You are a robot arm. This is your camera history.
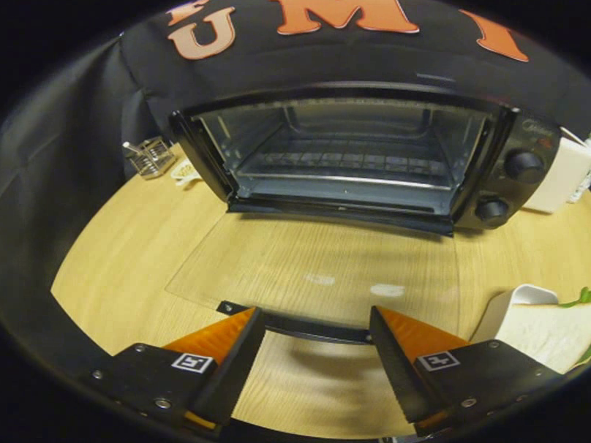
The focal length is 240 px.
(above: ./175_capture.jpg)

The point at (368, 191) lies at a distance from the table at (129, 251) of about forty-three centimetres.
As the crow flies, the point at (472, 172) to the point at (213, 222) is thirty-five centimetres.
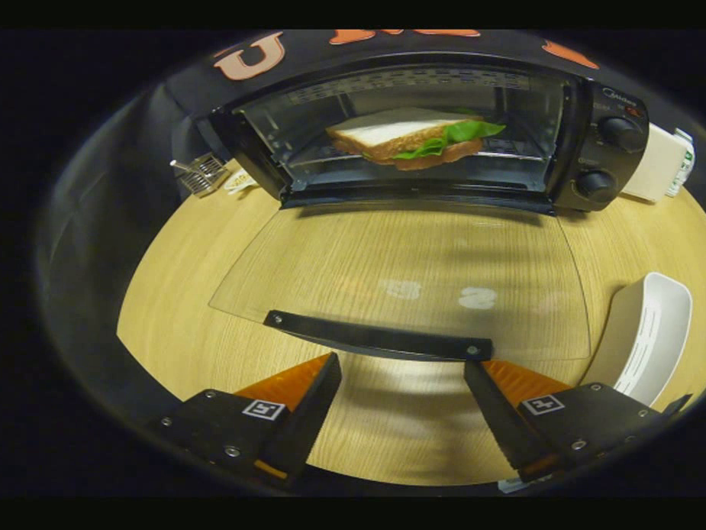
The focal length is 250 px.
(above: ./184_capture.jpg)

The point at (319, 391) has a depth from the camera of eleven centimetres.
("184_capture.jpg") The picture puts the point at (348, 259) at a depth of twenty-three centimetres.
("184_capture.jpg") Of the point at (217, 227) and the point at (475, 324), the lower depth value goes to the point at (475, 324).
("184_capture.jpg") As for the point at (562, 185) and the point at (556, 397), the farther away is the point at (562, 185).
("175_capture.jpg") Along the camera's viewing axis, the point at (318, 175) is thirty centimetres out.
